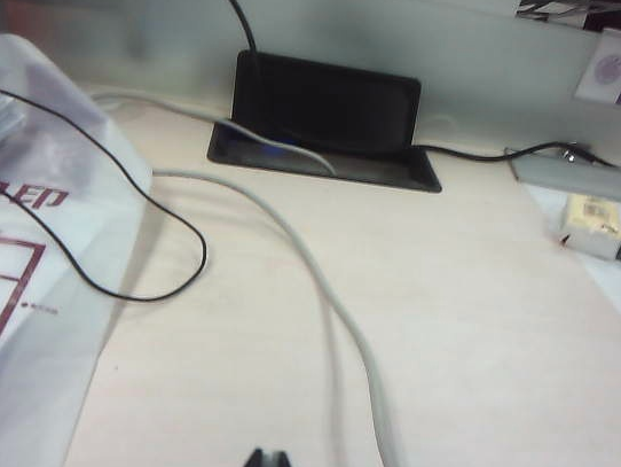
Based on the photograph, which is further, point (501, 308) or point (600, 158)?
point (600, 158)

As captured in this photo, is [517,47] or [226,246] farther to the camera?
[517,47]

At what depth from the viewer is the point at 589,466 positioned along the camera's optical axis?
1.048ft

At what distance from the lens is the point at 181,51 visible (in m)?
0.648

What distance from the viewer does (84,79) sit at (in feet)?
2.192

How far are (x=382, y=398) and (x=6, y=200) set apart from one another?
12.25 inches

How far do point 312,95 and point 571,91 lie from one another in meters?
0.340

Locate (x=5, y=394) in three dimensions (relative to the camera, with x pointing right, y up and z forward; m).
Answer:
(-0.167, -0.088, 0.287)

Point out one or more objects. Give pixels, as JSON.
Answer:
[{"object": "cord", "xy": [339, 309]}]

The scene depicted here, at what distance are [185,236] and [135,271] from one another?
0.192 feet

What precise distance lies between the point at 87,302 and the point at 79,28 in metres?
0.421

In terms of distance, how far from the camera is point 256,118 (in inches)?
25.16

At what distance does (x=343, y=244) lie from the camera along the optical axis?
0.475 metres

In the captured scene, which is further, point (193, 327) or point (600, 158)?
point (600, 158)

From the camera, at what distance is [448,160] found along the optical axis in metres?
0.668

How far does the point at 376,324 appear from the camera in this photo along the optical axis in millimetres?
396

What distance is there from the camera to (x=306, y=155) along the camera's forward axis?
607 millimetres

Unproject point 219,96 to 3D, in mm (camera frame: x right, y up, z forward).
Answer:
(-117, 176, 681)
